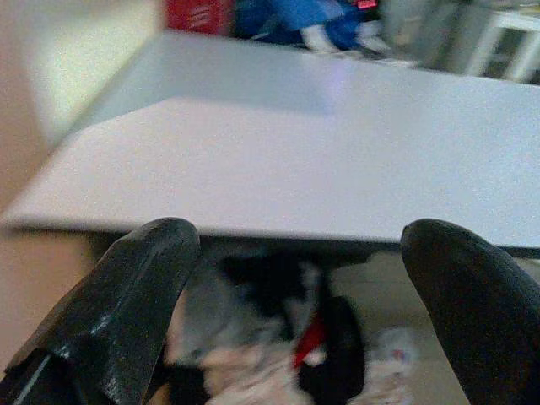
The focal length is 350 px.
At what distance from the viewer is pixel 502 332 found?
0.064m

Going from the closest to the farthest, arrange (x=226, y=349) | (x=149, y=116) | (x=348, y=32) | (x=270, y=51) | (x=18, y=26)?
(x=18, y=26) < (x=149, y=116) < (x=226, y=349) < (x=270, y=51) < (x=348, y=32)

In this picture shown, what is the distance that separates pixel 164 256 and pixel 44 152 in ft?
0.911

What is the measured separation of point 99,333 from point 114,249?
0.022 meters

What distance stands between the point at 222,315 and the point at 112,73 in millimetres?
463

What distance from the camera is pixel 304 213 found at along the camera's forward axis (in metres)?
0.271

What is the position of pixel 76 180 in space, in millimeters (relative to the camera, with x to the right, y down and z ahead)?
(-147, -16, 256)

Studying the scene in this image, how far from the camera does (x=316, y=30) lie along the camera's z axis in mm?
896

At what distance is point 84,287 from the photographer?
0.064 meters

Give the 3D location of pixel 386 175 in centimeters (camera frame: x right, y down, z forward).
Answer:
(11.9, -2.8, 35.6)

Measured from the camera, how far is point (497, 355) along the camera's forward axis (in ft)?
0.214

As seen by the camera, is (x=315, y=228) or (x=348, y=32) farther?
(x=348, y=32)

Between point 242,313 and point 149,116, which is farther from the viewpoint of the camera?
point 242,313

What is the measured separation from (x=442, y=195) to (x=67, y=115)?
37.6 cm

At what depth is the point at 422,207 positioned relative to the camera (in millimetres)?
318

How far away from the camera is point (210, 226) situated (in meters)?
0.240

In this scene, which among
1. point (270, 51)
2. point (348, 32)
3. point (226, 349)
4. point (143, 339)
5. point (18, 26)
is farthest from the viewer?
point (348, 32)

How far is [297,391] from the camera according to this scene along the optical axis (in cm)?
66.0

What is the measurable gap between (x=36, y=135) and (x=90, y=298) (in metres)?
0.284

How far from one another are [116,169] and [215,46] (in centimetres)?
52.3

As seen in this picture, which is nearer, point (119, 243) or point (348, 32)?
point (119, 243)

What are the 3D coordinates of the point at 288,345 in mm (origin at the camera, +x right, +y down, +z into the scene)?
(35, 298, 709)

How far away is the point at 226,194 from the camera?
0.273 m
